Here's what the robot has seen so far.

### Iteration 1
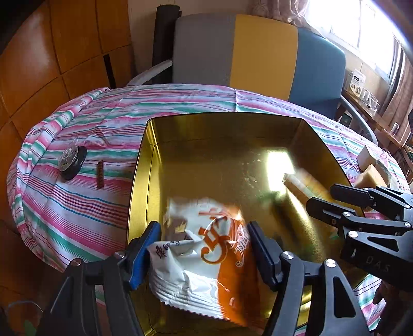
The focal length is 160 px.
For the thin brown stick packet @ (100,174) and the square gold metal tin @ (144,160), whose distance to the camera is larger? the thin brown stick packet
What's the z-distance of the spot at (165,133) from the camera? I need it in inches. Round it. 9 inches
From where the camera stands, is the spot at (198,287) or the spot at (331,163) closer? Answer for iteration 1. the spot at (198,287)
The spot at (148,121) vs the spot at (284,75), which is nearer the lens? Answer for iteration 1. the spot at (148,121)

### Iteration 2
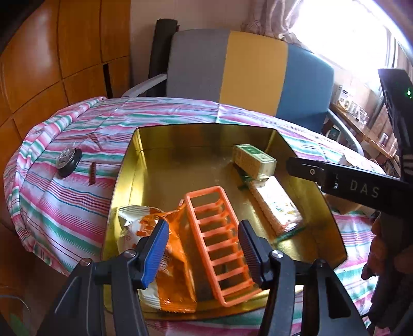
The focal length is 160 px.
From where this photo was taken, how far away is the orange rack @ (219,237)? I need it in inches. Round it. 7 inches
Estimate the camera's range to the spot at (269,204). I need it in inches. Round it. 7 inches
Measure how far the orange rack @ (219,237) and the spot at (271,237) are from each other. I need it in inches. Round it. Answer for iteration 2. 3 inches
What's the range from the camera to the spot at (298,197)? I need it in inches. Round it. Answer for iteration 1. 6 inches

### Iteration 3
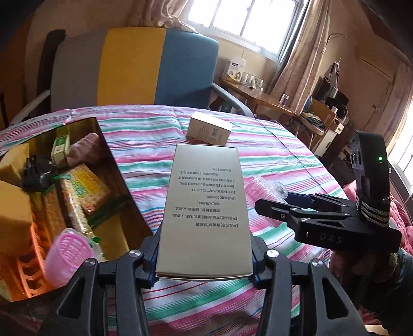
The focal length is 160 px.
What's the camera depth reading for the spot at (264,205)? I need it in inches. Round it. 7 inches

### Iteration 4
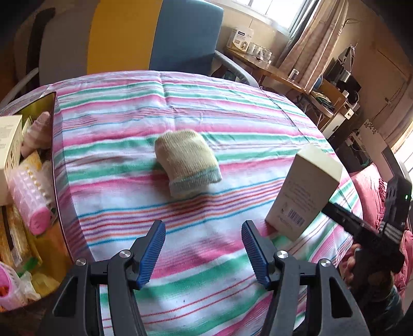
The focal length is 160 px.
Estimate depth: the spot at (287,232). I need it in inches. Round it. 6 inches

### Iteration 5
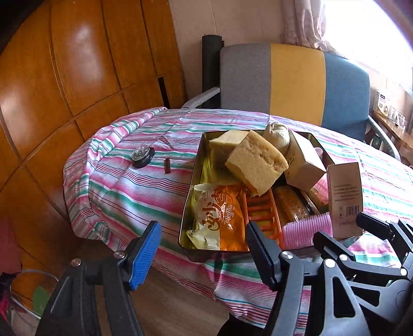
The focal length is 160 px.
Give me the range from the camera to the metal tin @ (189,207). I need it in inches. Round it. 9 inches
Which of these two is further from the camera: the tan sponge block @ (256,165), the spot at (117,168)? the spot at (117,168)
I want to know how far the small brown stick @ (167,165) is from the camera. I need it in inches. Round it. 15 inches
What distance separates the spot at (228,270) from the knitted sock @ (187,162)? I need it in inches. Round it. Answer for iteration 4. 4 inches
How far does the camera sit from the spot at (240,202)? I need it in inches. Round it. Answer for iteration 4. 7 inches
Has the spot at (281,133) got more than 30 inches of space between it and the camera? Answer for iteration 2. no
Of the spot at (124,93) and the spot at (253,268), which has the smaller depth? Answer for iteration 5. the spot at (253,268)
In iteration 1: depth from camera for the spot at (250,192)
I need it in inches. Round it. 8 inches
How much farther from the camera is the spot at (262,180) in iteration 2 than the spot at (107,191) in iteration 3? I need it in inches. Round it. 2 inches
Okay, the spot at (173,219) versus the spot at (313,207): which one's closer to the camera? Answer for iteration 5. the spot at (313,207)
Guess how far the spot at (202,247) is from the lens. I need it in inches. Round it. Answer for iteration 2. 6 inches
